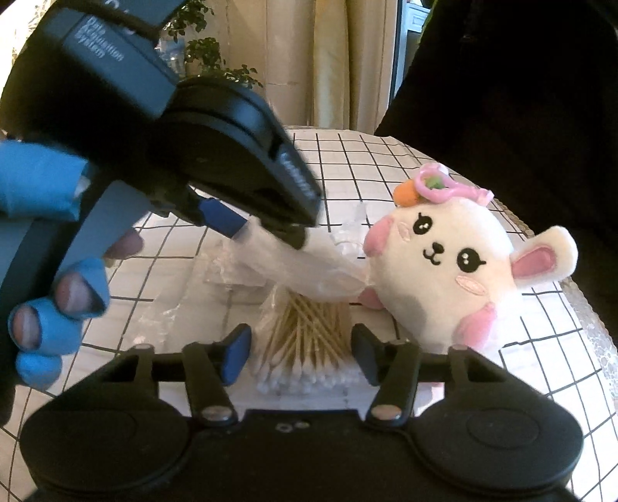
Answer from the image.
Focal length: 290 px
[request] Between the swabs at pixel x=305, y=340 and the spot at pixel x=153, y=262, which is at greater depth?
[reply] It would be the spot at pixel x=153, y=262.
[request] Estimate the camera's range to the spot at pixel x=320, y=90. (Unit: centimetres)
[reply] About 129 centimetres.
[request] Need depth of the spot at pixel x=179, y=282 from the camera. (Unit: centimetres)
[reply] Around 21 centimetres.
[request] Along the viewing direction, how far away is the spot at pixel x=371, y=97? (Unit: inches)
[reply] Close to 51 inches.
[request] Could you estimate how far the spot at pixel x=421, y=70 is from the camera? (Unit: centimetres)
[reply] Around 44 centimetres.
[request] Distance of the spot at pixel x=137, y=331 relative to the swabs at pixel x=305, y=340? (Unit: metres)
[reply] My estimate is 0.12 metres.
